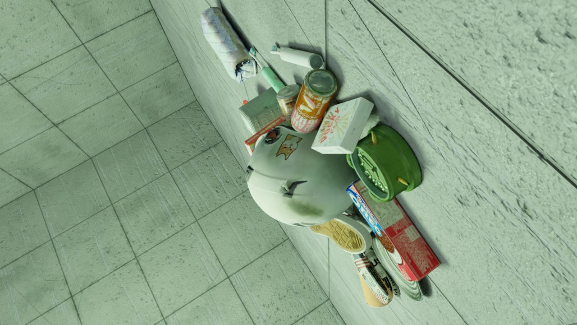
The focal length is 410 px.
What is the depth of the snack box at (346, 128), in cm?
69.3
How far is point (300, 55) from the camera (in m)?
0.784
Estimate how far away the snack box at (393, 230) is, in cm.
76.4
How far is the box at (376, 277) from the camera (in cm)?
103.3
